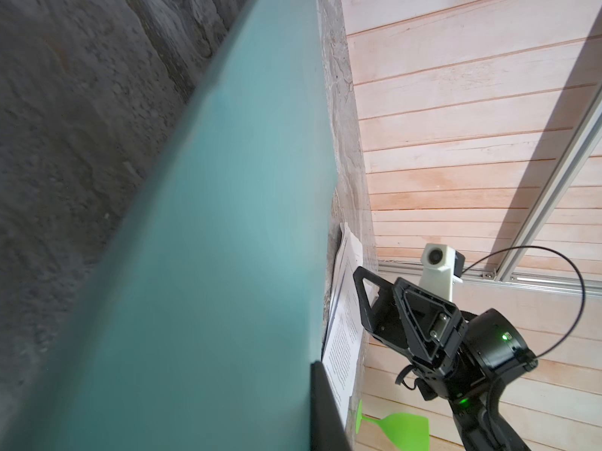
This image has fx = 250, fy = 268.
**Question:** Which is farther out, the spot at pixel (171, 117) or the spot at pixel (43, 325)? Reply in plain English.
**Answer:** The spot at pixel (171, 117) sits farther back.

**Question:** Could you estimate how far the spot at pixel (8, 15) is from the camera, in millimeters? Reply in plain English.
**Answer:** The spot at pixel (8, 15) sits about 77 mm away.

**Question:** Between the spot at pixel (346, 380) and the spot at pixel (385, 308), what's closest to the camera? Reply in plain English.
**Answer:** That would be the spot at pixel (385, 308).

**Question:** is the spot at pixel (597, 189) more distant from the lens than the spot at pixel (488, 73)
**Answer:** Yes.

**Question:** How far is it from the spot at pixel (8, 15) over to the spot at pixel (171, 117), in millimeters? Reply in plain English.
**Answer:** Just about 54 mm.

